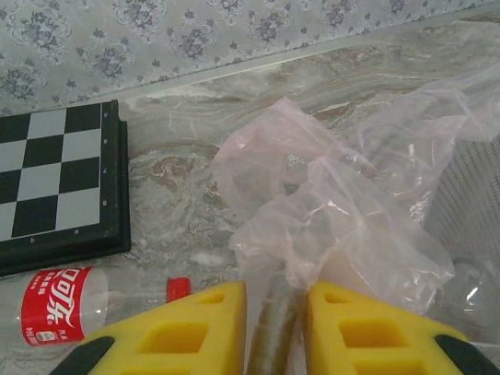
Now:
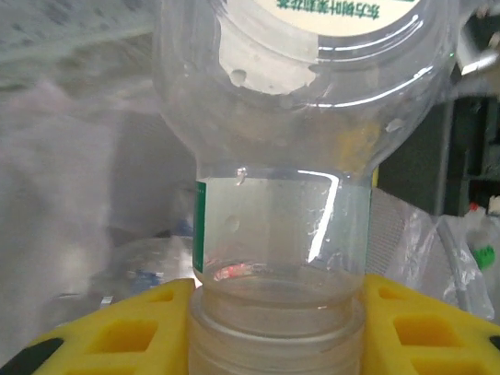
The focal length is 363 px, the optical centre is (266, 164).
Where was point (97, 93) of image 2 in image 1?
[304, 105]
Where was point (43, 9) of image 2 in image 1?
[258, 26]
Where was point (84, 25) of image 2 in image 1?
[288, 43]
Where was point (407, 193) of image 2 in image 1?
moved
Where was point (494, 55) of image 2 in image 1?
out of view
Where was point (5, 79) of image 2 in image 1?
[221, 92]
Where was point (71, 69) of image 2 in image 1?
[279, 82]
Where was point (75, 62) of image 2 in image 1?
[283, 76]
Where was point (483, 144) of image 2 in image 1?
out of view
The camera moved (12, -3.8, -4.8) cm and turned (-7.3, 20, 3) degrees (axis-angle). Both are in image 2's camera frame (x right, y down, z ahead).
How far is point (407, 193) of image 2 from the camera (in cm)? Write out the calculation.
In image 1: it moved, so can't triangulate
Depth ~ 18.8 cm
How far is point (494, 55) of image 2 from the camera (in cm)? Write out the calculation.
In image 1: out of view, so can't triangulate
Depth ~ 21.6 cm
